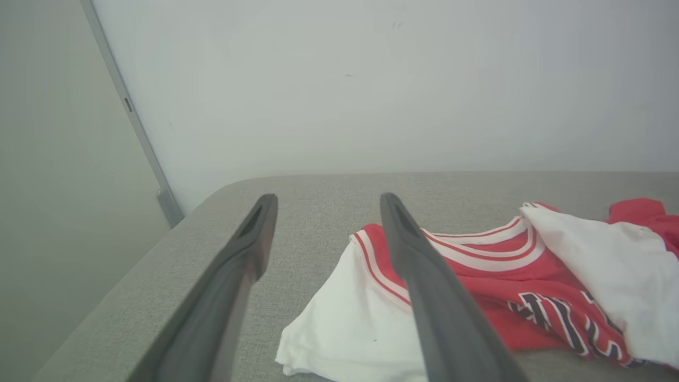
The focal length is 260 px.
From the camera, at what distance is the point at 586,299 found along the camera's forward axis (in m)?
0.187

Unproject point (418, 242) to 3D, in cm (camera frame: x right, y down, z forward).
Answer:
(2.5, 1.8, 7.9)

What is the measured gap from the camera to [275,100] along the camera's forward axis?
2.138 ft

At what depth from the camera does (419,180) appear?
0.460 m

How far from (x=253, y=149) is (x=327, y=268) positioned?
0.529 meters

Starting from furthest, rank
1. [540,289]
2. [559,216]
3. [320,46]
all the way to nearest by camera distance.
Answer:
[320,46]
[559,216]
[540,289]

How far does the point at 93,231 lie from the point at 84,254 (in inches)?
2.19

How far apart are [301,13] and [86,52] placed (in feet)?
1.704

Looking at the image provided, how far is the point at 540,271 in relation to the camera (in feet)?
0.765

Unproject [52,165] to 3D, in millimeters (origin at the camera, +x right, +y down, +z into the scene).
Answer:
(-608, -39, 524)

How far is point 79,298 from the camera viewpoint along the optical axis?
0.577 metres

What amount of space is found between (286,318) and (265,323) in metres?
0.020

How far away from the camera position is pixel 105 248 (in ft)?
2.115

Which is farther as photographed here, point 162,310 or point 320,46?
point 320,46

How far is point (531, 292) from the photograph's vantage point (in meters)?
0.202

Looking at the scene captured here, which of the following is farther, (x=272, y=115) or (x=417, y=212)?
(x=272, y=115)

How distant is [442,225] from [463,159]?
0.385 metres

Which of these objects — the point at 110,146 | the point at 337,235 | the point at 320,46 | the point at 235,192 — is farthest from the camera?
the point at 110,146

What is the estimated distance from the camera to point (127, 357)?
0.769ft

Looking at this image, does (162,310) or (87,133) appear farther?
(87,133)

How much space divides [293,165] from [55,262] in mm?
572

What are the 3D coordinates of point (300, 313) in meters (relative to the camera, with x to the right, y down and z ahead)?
(-0.035, 0.126, 0.249)

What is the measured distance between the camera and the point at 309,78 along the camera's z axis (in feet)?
2.008
